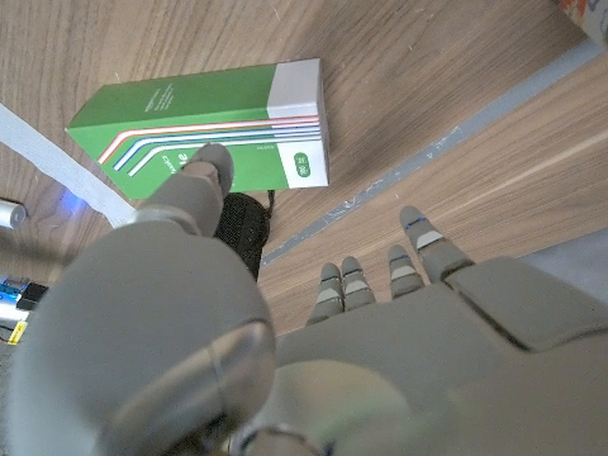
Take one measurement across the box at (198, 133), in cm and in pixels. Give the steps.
Actual size ≈ 19.5 cm
Opposite edges: (80, 145), (325, 121)
Size in the image = √((325 − 80)² + (145 − 121)²) = 246 px
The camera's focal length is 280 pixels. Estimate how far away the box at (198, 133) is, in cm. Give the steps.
Distance = focal length × actual size ÷ size in the image = 280 × 19.5 ÷ 246 = 22.2 cm
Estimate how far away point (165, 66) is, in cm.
23.5
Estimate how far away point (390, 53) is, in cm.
22.1
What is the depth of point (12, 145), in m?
0.303
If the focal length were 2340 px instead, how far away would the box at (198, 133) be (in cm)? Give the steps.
Distance = focal length × actual size ÷ size in the image = 2340 × 19.5 ÷ 246 = 185.5 cm
